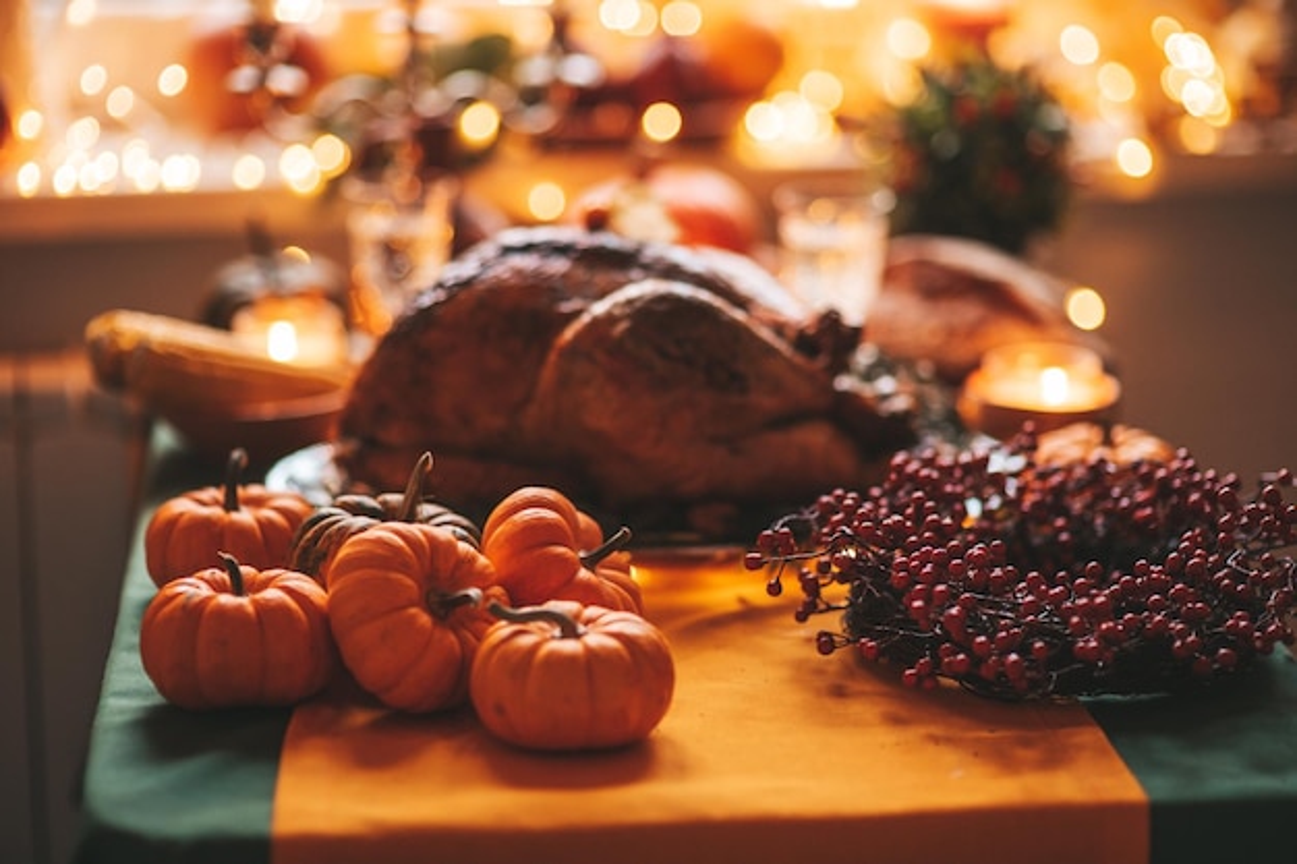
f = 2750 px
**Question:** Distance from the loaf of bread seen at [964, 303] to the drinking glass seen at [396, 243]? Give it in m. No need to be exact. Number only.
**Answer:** 0.4

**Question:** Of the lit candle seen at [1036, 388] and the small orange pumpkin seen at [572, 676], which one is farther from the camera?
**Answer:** lit candle

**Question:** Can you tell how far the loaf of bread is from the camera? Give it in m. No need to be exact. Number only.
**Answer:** 1.9

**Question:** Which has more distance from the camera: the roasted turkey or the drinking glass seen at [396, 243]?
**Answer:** drinking glass

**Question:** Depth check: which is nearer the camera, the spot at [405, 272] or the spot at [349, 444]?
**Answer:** spot at [349, 444]

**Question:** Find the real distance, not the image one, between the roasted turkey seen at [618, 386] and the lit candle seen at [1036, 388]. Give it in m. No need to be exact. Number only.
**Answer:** 0.4

